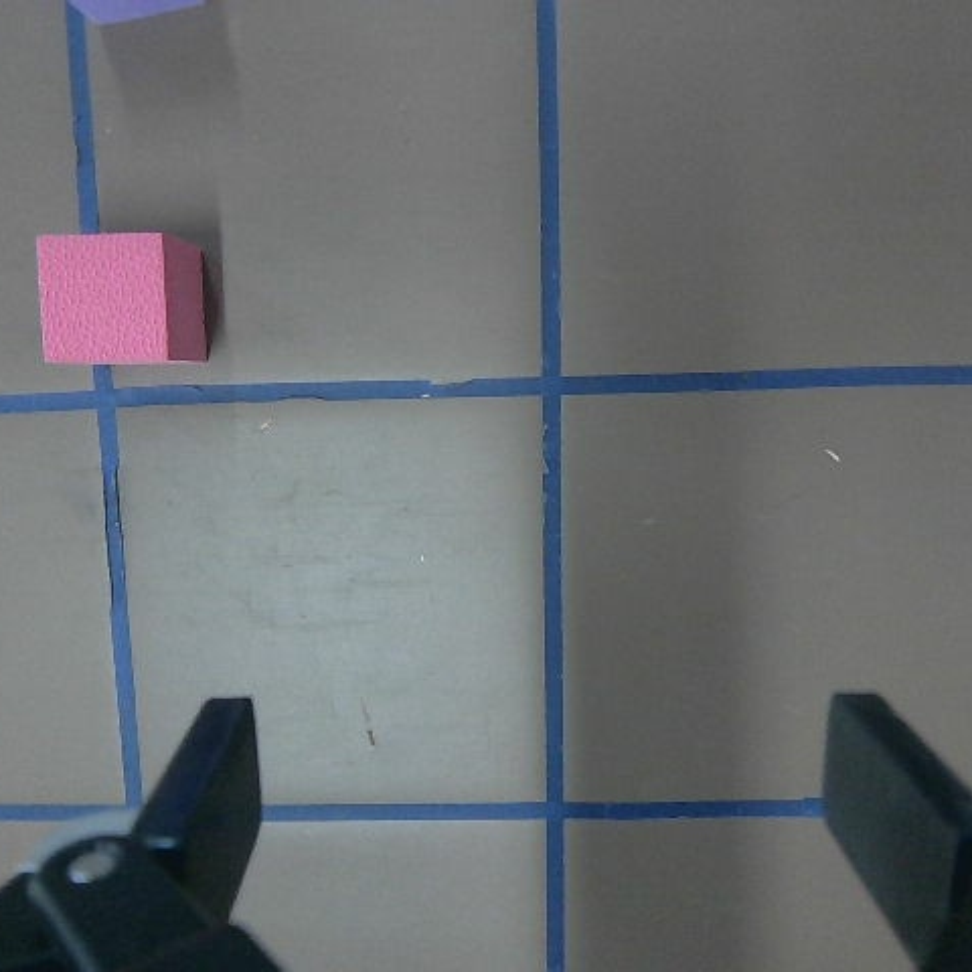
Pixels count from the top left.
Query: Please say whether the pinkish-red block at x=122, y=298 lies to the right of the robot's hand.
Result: no
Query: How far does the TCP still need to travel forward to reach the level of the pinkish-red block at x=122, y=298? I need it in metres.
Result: Looks like 0.299 m.
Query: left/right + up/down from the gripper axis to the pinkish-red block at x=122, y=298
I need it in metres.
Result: Move the gripper 0.182 m to the left and 0.064 m up.
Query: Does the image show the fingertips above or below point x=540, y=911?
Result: The fingertips appear above point x=540, y=911 in the image.
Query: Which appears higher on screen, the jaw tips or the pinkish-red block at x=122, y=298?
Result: The pinkish-red block at x=122, y=298 is higher in the picture.
